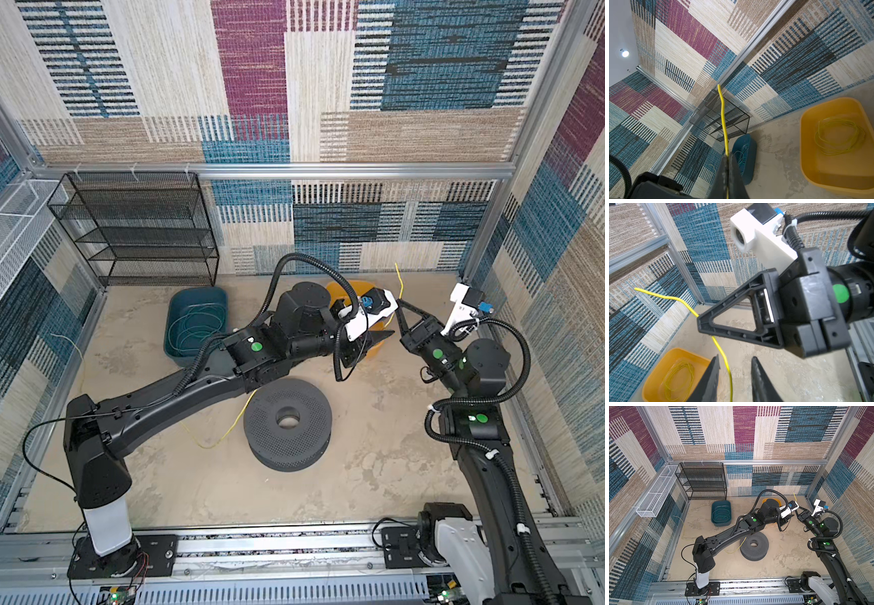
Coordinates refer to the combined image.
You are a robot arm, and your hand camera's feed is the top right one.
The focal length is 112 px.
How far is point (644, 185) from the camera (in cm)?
12.5
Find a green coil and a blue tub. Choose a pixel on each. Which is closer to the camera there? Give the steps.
Green coil: pixel (739, 155), depth ~ 70.6 cm
Blue tub: pixel (750, 151), depth ~ 57.9 cm
Depths: 57.9 < 70.6
Closer: blue tub
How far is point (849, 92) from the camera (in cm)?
40.2
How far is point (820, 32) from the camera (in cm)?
37.4
